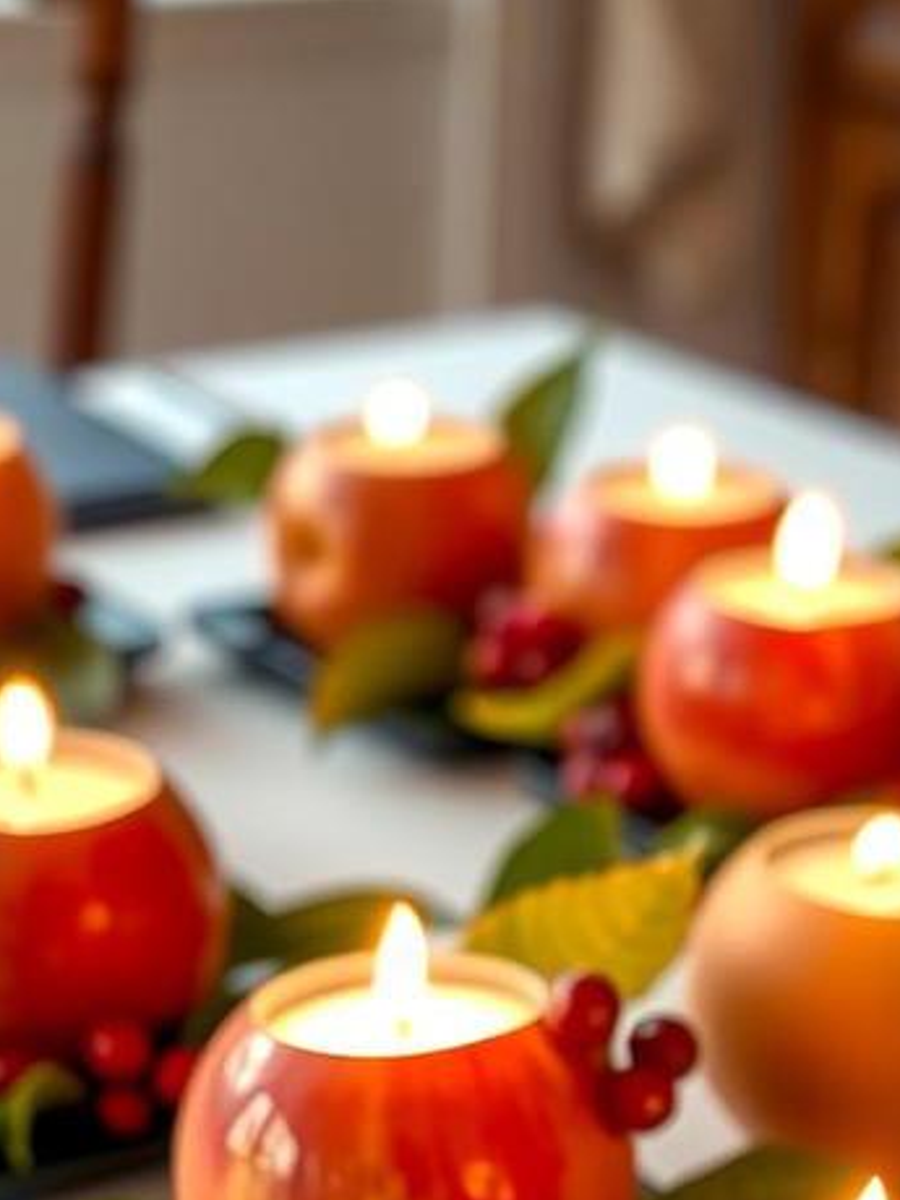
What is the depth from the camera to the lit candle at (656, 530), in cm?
98.0
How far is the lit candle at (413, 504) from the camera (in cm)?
102.6
